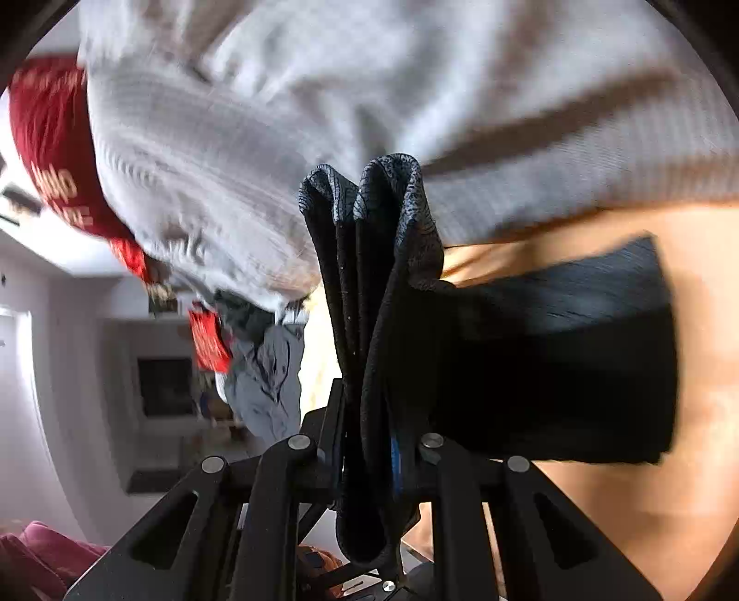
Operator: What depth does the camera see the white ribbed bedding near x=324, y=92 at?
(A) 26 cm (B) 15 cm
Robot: (B)
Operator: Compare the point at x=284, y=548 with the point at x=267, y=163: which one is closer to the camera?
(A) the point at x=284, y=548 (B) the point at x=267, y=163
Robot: (A)
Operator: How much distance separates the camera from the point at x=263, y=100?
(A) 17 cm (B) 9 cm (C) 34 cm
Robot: (A)
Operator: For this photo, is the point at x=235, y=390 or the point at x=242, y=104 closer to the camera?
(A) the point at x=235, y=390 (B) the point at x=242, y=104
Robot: (B)
